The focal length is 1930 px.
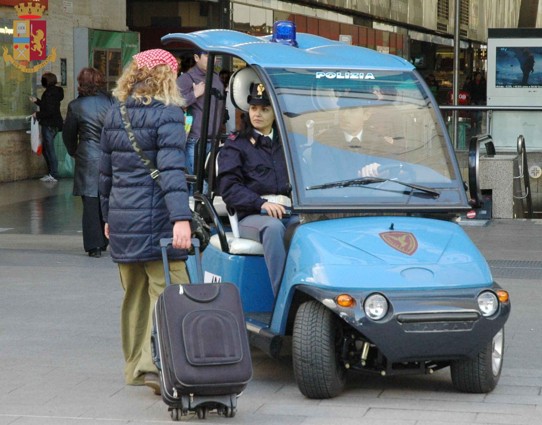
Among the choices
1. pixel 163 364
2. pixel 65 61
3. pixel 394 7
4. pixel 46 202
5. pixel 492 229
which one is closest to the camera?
pixel 163 364

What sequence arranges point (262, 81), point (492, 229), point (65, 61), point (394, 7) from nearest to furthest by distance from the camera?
point (262, 81) < point (492, 229) < point (65, 61) < point (394, 7)

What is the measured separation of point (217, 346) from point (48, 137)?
25.7 m

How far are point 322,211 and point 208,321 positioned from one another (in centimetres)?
154

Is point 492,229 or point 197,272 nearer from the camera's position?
point 197,272

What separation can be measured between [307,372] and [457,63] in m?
25.1

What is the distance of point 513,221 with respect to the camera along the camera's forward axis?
2484 cm

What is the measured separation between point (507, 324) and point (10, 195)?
17.6 m

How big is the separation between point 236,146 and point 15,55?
22.8 m

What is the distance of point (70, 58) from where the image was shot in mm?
35687

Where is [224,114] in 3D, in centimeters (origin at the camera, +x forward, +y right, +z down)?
(1207, -29, -61)

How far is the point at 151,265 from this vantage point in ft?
32.2

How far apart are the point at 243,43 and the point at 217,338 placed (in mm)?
3023

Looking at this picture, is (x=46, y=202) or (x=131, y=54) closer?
(x=46, y=202)

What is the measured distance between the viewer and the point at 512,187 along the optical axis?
85.4 ft

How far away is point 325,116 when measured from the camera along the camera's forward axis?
1054 centimetres

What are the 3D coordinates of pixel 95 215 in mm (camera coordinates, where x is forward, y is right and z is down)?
(19062, -1736, 25)

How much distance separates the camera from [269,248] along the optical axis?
10070 millimetres

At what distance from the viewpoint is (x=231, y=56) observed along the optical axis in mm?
11000

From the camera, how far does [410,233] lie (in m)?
9.73

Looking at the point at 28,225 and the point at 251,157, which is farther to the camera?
the point at 28,225

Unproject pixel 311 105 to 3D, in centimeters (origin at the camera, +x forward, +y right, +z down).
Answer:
(1056, 22, -59)

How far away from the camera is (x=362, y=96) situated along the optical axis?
1072 centimetres
